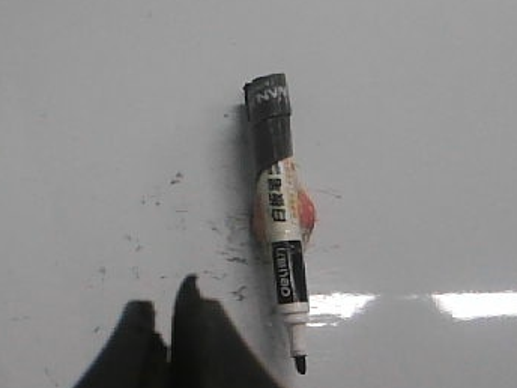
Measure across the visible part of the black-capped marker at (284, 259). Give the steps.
Physical size ≈ 13.6 cm
Opposite edges: (260, 77), (300, 372)
Size in pixels = √((300 - 260)² + (372 - 77)²) = 298 px
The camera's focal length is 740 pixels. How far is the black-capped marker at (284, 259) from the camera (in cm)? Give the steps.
Depth = focal length · physical size / size in pixels = 740 · 13.6 / 298 = 33.8 cm
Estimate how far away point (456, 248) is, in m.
0.351
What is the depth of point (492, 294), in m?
0.346
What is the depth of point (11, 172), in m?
0.372
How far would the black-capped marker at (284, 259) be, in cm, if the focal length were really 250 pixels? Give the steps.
Depth = focal length · physical size / size in pixels = 250 · 13.6 / 298 = 11.4 cm
